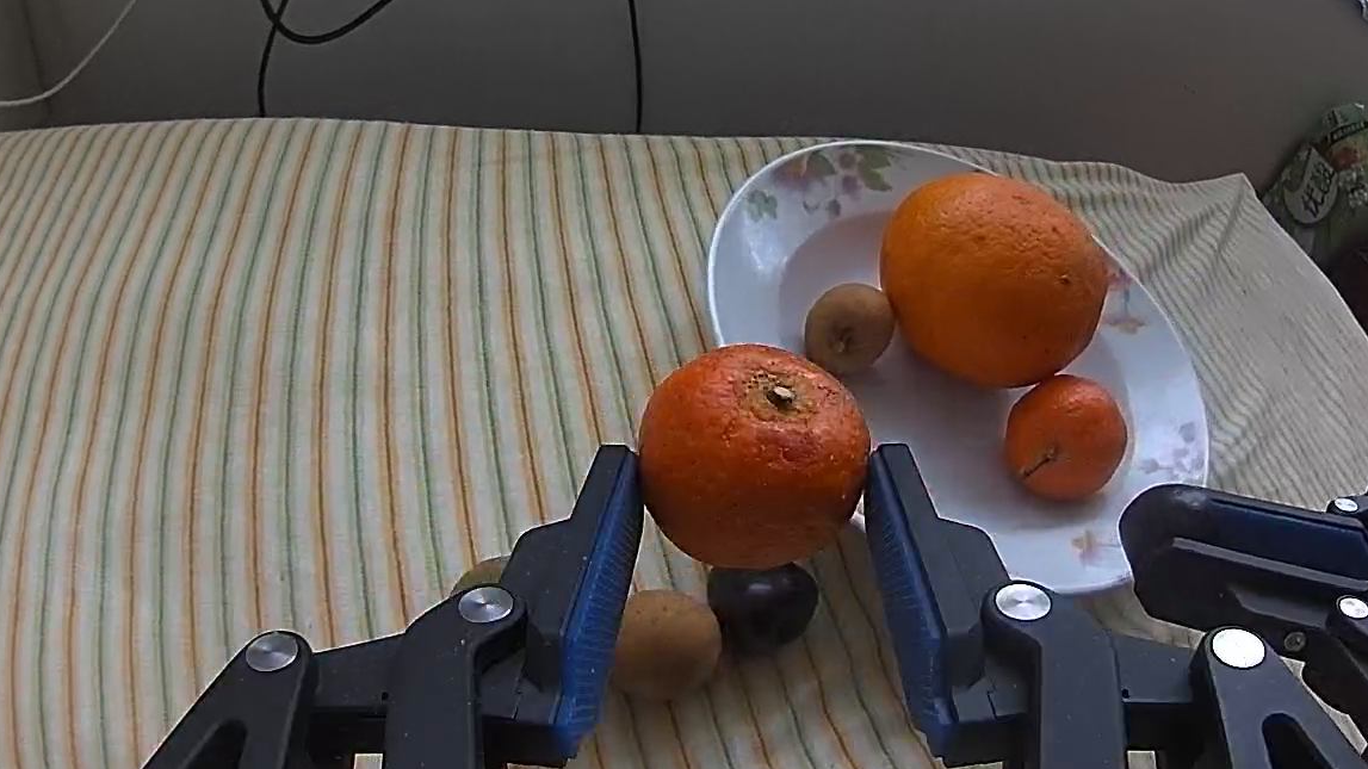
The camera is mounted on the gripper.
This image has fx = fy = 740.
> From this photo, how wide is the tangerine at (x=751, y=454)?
Approximately 4 centimetres.
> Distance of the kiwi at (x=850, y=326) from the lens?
Its depth is about 21 centimetres.
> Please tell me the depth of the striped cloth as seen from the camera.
Estimated at 15 centimetres.
